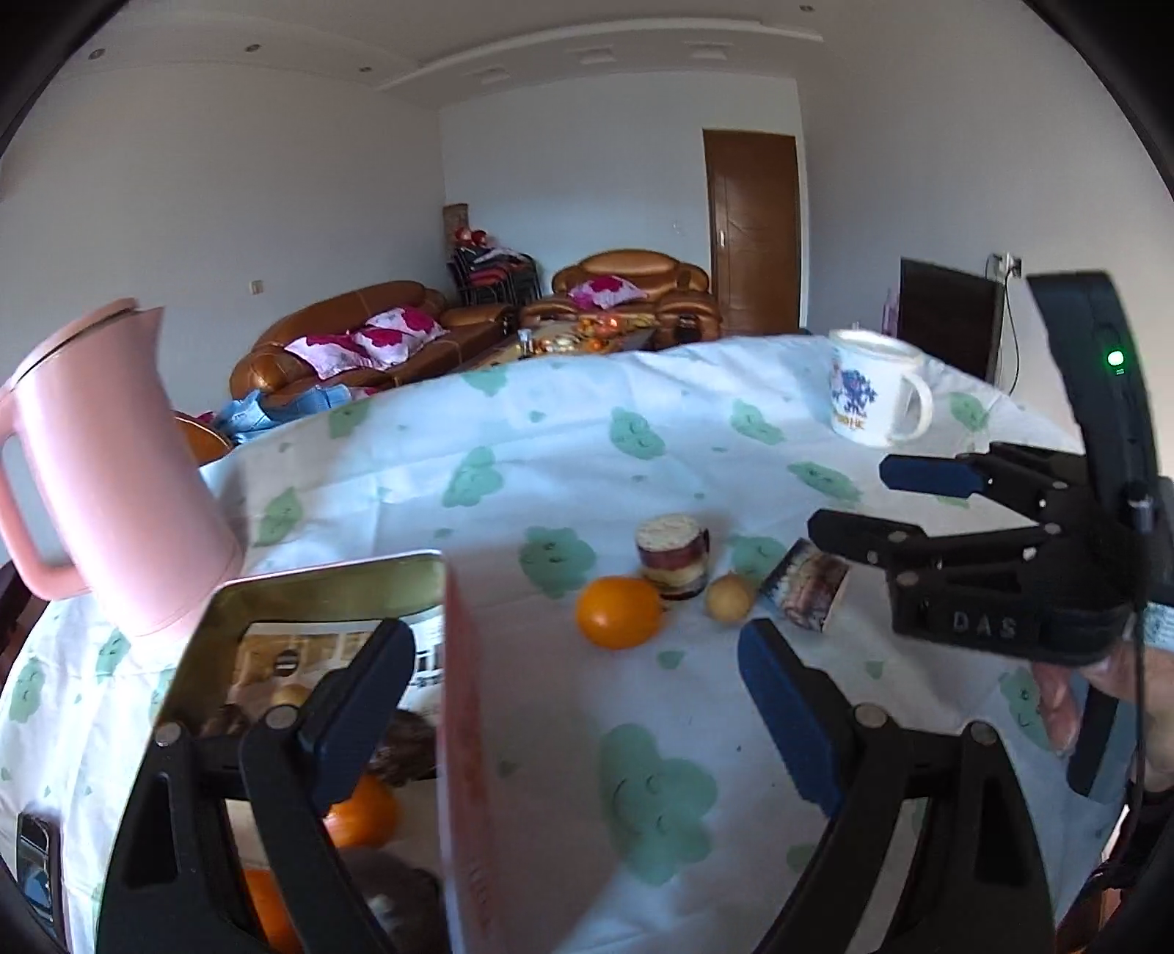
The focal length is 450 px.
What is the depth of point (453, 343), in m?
2.637
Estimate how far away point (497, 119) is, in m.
3.176
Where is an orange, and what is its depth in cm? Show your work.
Pixel: (617, 614)
Endpoints: (576, 613), (662, 613)
Size in pixels = 662 - 576 = 86 px
Real size: about 3.9 cm
Distance = focal length * real size / size in pixels = 450 * 3.9 / 86 = 20.4 cm
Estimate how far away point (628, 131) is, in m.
3.057
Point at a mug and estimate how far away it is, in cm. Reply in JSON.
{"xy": [874, 369], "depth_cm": 31.8}
